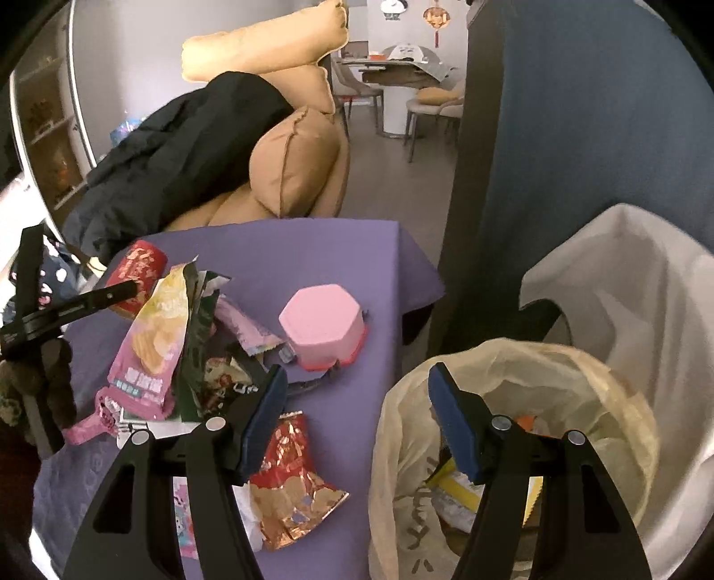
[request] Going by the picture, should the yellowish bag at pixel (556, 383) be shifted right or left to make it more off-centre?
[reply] right
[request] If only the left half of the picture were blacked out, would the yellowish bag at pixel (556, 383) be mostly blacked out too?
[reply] no
